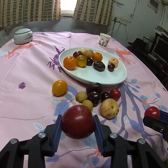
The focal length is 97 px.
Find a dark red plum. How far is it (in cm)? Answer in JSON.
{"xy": [78, 121], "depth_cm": 9.6}
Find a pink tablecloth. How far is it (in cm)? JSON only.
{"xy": [14, 80], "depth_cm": 26.4}
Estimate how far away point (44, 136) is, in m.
0.075
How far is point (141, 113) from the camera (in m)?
0.237
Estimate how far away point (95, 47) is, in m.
0.531
